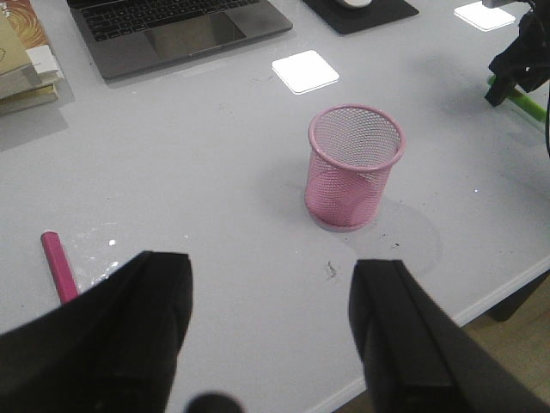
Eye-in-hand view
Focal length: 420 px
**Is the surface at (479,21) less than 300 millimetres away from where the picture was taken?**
no

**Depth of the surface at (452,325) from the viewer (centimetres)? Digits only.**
8.5

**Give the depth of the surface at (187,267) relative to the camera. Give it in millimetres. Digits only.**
109

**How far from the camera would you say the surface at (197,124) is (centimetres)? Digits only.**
53.8

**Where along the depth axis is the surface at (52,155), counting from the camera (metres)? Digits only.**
0.499

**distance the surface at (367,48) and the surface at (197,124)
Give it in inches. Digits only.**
11.7

